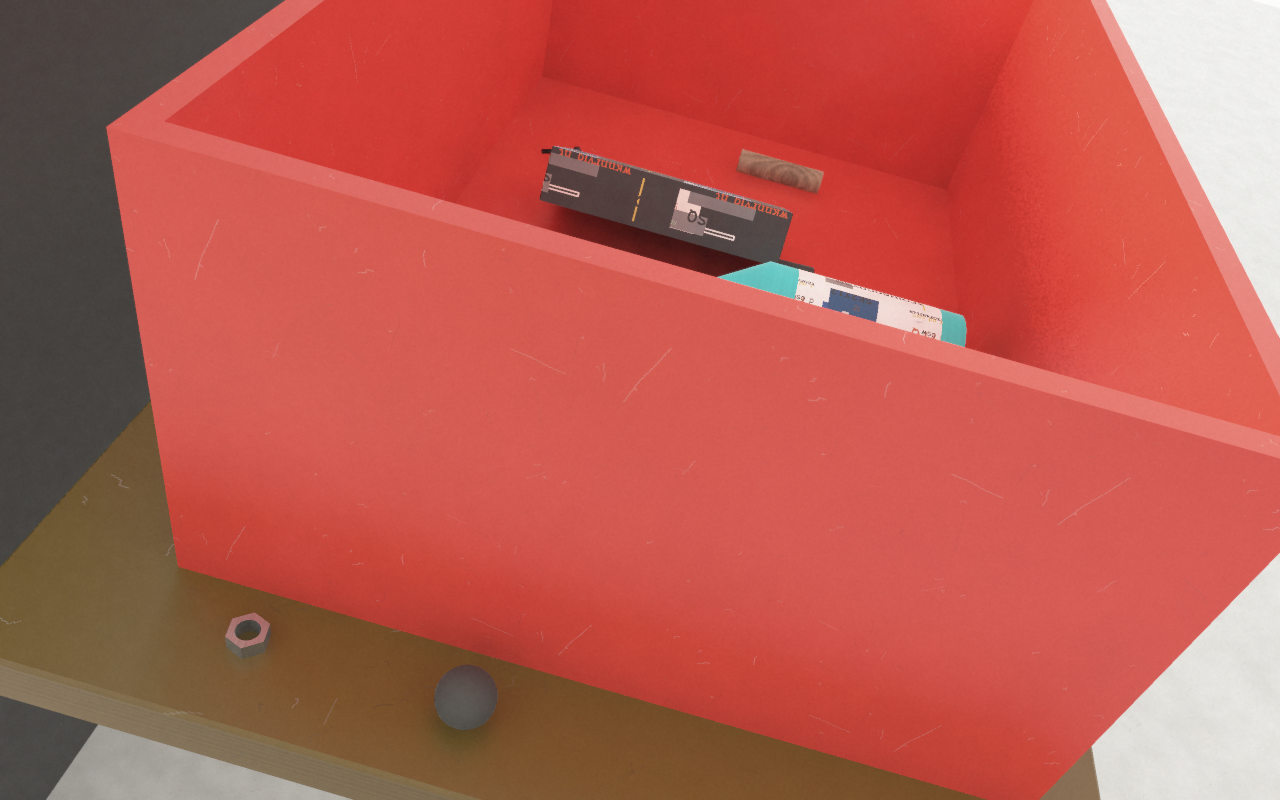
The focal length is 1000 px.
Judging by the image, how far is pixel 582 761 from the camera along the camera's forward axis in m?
0.42

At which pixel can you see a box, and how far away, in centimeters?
[665, 205], 66.3 centimeters

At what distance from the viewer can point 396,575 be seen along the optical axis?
0.43 m

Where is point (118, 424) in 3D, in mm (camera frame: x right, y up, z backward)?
(-484, -23, -929)

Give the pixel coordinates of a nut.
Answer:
(246, 626)

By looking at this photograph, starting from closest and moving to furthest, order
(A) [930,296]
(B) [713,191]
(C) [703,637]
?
(C) [703,637], (B) [713,191], (A) [930,296]

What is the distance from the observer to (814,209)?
0.82m

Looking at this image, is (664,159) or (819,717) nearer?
(819,717)

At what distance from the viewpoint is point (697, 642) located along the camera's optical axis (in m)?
0.42

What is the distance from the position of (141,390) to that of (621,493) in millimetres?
747

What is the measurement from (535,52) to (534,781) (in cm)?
62.4

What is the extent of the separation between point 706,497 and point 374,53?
0.28 metres

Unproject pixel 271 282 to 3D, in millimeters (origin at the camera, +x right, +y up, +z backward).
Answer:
(-125, 40, -339)

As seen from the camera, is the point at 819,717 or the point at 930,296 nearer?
the point at 819,717

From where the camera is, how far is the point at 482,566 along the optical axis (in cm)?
41.4

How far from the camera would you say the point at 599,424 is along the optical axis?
35.2 cm

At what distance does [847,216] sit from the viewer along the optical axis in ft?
2.69

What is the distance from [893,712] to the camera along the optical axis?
424 millimetres

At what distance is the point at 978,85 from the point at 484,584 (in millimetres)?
635
